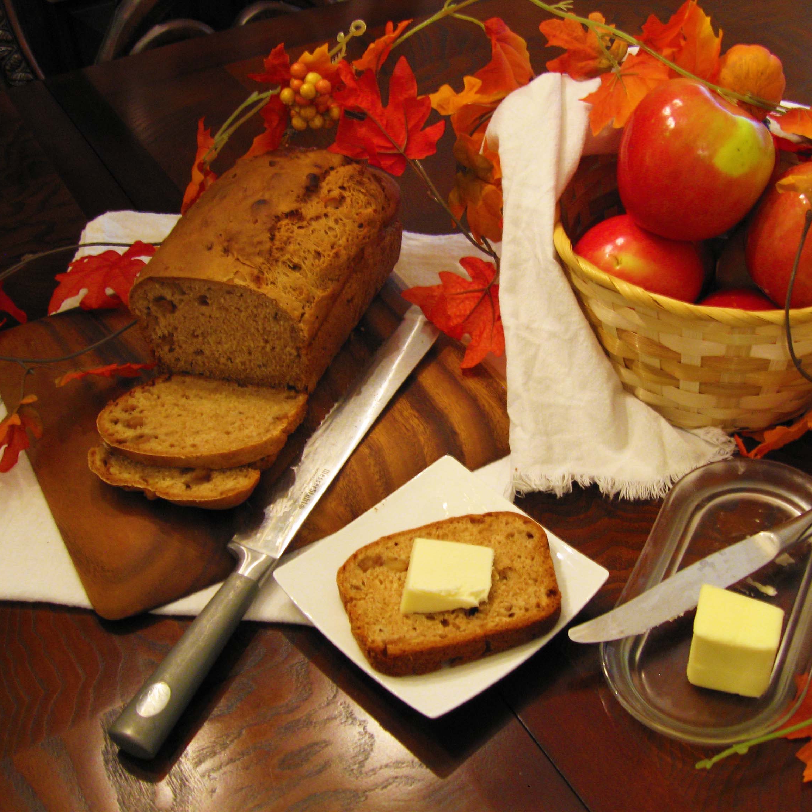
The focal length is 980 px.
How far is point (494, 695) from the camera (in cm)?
48.3
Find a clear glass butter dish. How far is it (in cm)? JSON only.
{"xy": [779, 584], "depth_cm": 52.1}
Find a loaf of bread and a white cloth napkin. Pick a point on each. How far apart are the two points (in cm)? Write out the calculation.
Loaf of bread: pixel (271, 270), depth ≈ 59.4 cm
White cloth napkin: pixel (555, 327), depth ≈ 57.1 cm
Difference across the image ≈ 17.5 cm
Depth difference = 59.4 - 57.1 = 2.3 cm
Straight-line distance = sqrt(difference across the image^2 + depth difference^2) = sqrt(17.5^2 + 2.3^2) = 17.7 cm
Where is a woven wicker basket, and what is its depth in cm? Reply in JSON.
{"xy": [709, 338], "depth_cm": 51.7}
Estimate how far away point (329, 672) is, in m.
0.50
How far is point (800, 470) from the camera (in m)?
0.56
